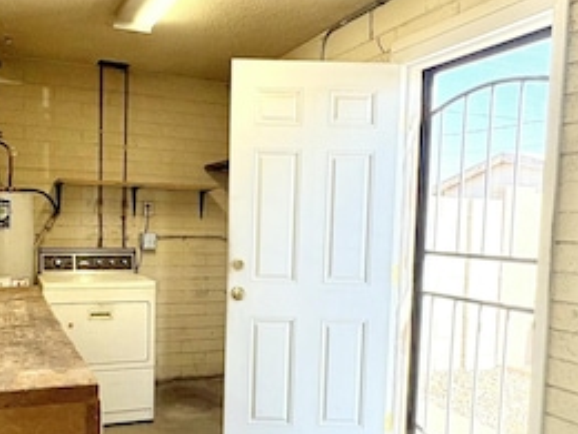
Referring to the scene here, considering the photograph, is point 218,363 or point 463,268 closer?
point 463,268

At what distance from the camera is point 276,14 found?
10.2 ft

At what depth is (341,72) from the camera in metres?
2.76

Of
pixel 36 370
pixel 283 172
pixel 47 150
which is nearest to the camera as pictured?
pixel 36 370

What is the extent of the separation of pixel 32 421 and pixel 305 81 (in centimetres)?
209

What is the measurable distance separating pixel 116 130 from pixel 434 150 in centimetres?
234

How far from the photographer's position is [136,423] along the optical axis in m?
3.26

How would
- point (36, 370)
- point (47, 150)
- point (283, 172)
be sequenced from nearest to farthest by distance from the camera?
point (36, 370), point (283, 172), point (47, 150)

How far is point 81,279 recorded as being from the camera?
339 cm

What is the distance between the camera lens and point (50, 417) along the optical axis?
1005mm

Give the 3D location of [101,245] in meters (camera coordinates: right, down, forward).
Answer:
(-1.42, 0.23, 4.05)

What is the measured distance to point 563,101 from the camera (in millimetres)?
2012

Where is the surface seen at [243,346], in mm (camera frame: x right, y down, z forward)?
(-240, 636, 2679)

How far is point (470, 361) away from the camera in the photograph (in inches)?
113

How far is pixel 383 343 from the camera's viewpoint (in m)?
2.74

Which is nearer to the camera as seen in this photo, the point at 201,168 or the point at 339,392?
the point at 339,392

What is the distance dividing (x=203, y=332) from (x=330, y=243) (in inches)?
80.4

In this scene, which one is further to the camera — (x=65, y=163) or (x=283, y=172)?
(x=65, y=163)

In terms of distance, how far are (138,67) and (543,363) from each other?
331cm

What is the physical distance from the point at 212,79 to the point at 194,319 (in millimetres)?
1882

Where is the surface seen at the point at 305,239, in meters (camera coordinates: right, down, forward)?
(0.06, 0.12, 2.73)

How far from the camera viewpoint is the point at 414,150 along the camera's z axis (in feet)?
9.30

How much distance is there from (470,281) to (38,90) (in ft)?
10.1
